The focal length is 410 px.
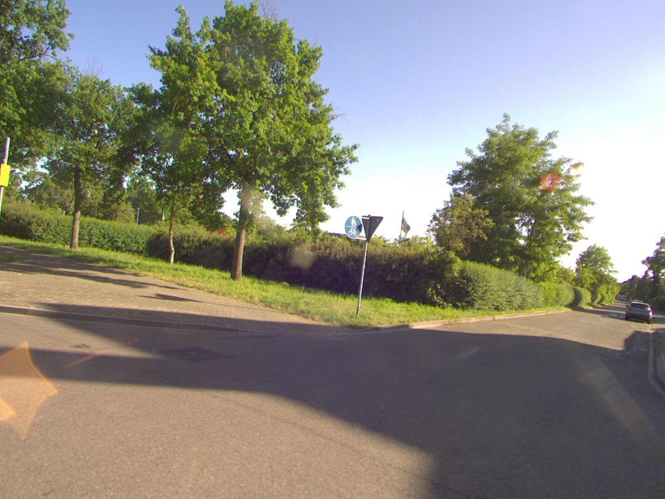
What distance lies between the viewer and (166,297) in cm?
1095

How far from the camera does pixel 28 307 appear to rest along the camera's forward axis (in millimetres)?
7614

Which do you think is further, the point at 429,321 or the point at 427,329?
the point at 429,321

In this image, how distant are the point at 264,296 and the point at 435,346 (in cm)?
575

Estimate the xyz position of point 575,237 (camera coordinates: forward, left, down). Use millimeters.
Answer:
(26088, -15812, -752)

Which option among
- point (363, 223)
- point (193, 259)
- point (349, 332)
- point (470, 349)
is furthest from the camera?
point (193, 259)

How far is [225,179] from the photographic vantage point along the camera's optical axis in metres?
15.5

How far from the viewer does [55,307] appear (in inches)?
313

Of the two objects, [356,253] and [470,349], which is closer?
[470,349]

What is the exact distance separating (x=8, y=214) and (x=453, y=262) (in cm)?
3287

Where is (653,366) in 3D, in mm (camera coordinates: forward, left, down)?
(10356, -8458, 2977)

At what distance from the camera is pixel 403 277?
1808 centimetres

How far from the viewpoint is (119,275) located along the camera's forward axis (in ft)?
46.4

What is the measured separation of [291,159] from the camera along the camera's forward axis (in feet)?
42.9

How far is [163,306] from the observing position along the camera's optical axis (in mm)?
9695

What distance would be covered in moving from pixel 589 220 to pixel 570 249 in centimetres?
385

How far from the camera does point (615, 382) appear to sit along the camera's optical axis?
7.65 m

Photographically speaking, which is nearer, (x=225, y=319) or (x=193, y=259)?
(x=225, y=319)

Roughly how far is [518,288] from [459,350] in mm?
15108

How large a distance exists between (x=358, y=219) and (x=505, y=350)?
4.84 metres

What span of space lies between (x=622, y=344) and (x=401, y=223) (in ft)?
56.7

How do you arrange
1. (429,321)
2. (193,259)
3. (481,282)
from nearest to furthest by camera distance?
1. (429,321)
2. (481,282)
3. (193,259)

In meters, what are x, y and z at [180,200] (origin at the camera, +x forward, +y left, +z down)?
(20.79, 7.54, -2.34)
